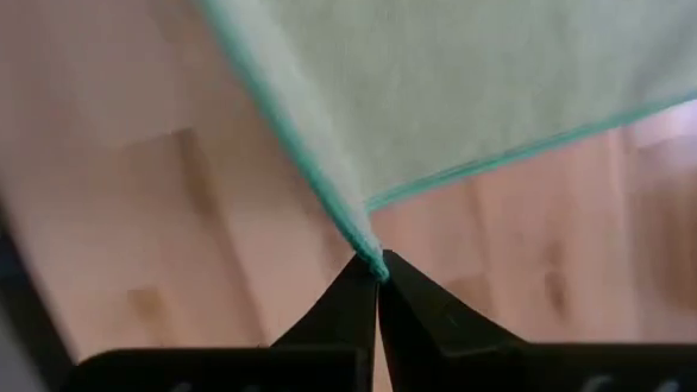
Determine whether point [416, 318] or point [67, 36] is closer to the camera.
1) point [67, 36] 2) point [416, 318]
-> 2
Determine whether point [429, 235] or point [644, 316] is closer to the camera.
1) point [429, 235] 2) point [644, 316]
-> 1
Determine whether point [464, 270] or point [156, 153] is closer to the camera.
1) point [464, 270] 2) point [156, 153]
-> 2
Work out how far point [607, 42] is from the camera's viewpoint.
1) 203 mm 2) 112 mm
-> 1
